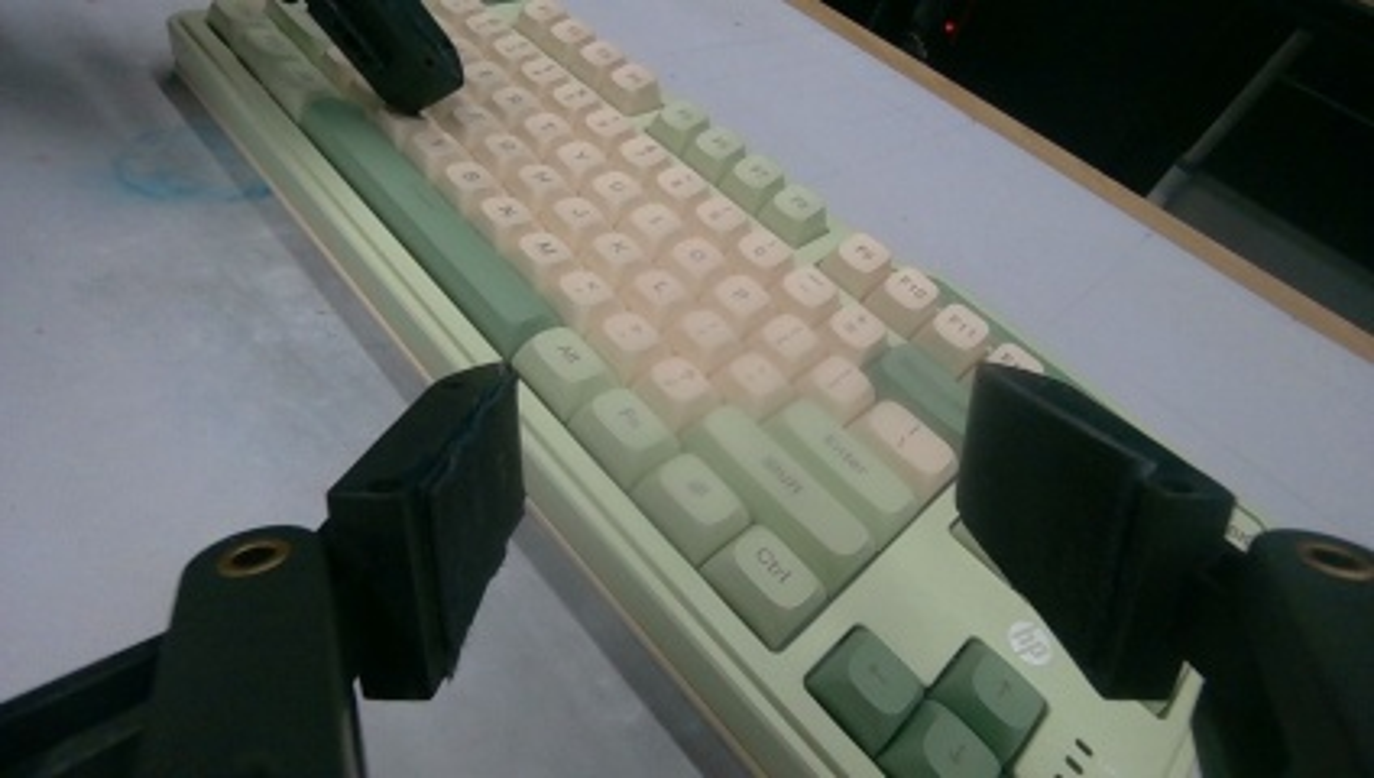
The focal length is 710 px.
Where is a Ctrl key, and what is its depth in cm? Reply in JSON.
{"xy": [759, 578], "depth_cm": 14.6}
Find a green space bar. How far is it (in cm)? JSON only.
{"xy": [471, 270], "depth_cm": 18.6}
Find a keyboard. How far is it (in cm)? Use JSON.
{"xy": [565, 235], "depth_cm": 20.8}
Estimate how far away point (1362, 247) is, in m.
1.24
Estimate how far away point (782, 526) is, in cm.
15.8
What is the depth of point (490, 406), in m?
0.09
